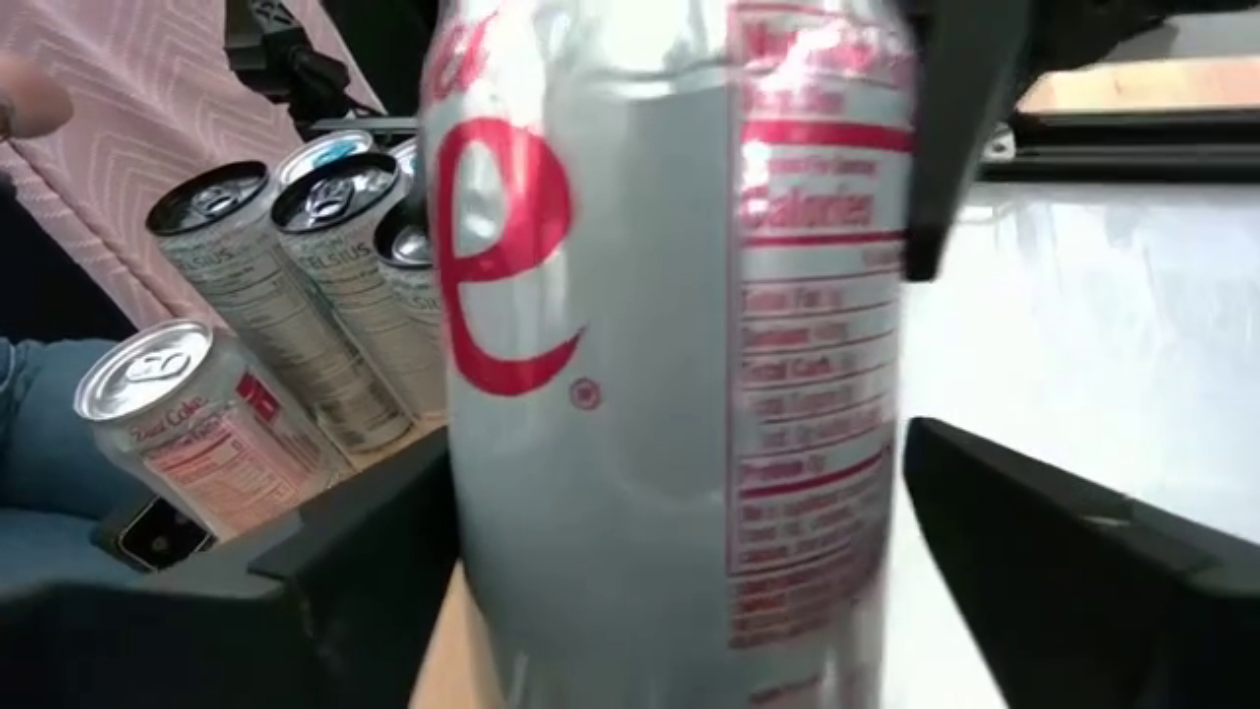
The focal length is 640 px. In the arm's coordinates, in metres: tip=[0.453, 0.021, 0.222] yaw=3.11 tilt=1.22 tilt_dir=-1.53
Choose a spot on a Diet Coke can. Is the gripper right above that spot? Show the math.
Diet Coke can: at (666, 156)
Spot straight below the gripper: below the picture
Offset right in the picture ≈ 0.005 m
Offset up in the picture ≈ -0.008 m (measured parallel to the ground, though from here the point appears above the landing spot)
Picture right, in the arm's axes = (cos(yaw), sin(yaw)) = (cos(3.11), sin(3.11)) = (-1.000, 0.032)
Picture up, in the arm's axes = (-sin(yaw), cos(yaw)) = (-0.032, -1.000)
Move = offset right * picture right + offset up * picture up = 0.005 * (-1.000, 0.032) + (-0.008) * (-0.032, -1.000) = (-0.005, 0.008) m
Target = tip + move = (0.453, 0.021) + (-0.005, 0.008) = (0.448, 0.029) m
Distance to move = sqrt((-0.005)^2 + 0.008^2) = 0.009 m
Lined up (within 0.02 m)? 0.009 < 0.02, so yes
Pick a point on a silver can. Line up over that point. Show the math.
Silver can: at (207, 223)
Spot straight below the gripper: below the picture
Offset right in the picture ≈ -0.186 m
Offset up in the picture ≈ 0.160 m
Picture right, in the arm's axes = (cos(yaw), sin(yaw)) = (cos(3.11), sin(3.11)) = (-1.000, 0.032)
Picture up, in the arm's axes = (-sin(yaw), cos(yaw)) = (-0.032, -1.000)
Move = offset right * picture right + offset up * picture up = -0.186 * (-1.000, 0.032) + 0.160 * (-0.032, -1.000) = (0.181, -0.166) m
Target = tip + move = (0.453, 0.021) + (0.181, -0.166) = (0.634, -0.145) m
Distance to move = sqrt(0.181^2 + (-0.166)^2) = 0.246 m
Lined up before moving (within 0.02 m)? 0.246 >= 0.02, so no
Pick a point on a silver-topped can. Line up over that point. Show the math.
Silver-topped can: at (404, 253)
Spot straight below the gripper: below the picture
Offset right in the picture ≈ -0.091 m
Offset up in the picture ≈ 0.117 m
Picture right, in the arm's axes = (cos(yaw), sin(yaw)) = (cos(3.11), sin(3.11)) = (-1.000, 0.032)
Picture up, in the arm's axes = (-sin(yaw), cos(yaw)) = (-0.032, -1.000)
Move = offset right * picture right + offset up * picture up = -0.091 * (-1.000, 0.032) + 0.117 * (-0.032, -1.000) = (0.087, -0.120) m
Target = tip + move = (0.453, 0.021) + (0.087, -0.120) = (0.540, -0.099) m
Distance to move = sqrt(0.087^2 + (-0.120)^2) = 0.148 m
Lined up before moving (within 0.02 m)? 0.148 >= 0.02, so no
